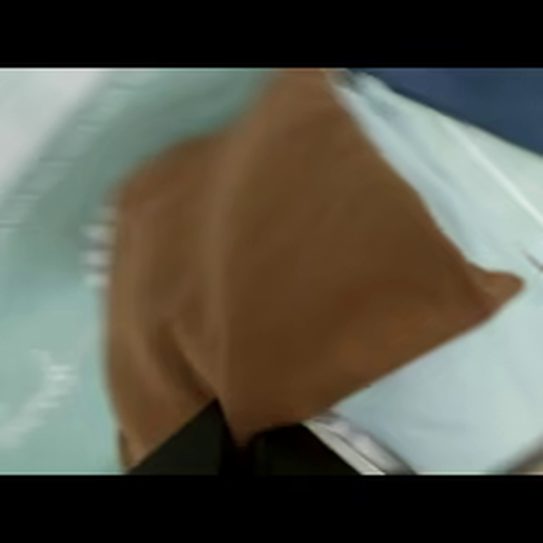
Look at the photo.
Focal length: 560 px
A straight line from the surface at (x=76, y=437) to the surface at (x=103, y=180) would be nine inches long.
Of the surface at (x=76, y=437) and the surface at (x=173, y=86), the lower depth value goes to the surface at (x=173, y=86).
The surface at (x=61, y=88) and the surface at (x=71, y=236) are five inches apart.
The z-distance from the camera to the surface at (x=61, y=88) is eighteen inches.
Along the camera's viewing axis, the surface at (x=71, y=236) is nineteen inches out.
